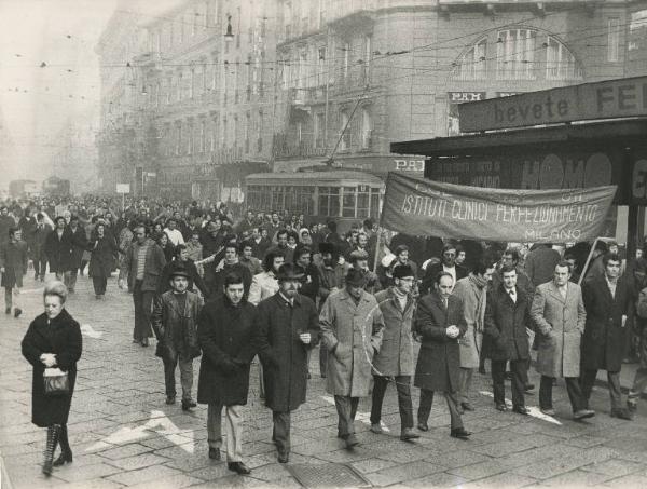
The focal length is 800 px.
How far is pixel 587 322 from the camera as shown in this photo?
27.2 feet

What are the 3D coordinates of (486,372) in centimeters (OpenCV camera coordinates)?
(208, 164, 1020)

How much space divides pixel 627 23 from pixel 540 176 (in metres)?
22.5

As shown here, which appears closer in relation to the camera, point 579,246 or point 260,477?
point 260,477

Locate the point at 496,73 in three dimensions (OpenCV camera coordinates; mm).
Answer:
(6857, -6750, 31688)

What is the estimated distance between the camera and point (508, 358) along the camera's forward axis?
320 inches

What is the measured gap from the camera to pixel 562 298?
319 inches

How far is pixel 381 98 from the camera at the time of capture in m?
33.2

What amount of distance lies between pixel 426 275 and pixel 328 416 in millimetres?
3369

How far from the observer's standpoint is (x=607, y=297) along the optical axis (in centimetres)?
821

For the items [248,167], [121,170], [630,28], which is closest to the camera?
[630,28]

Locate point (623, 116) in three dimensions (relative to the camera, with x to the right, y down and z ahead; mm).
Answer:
(3470, -1483, 9242)

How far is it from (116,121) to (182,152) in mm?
4041

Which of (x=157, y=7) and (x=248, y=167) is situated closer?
(x=157, y=7)

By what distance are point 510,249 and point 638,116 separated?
2.20 metres

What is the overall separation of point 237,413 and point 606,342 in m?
4.05

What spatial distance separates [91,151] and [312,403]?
5420 centimetres

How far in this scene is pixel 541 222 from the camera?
8.12 meters

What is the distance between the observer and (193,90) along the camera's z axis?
43.8 metres

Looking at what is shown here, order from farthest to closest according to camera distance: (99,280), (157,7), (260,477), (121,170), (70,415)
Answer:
(121,170) > (157,7) > (99,280) > (70,415) > (260,477)

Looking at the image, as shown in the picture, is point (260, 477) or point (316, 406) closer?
point (260, 477)

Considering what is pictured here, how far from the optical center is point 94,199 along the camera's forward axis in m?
45.2

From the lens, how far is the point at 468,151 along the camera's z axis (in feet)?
37.1
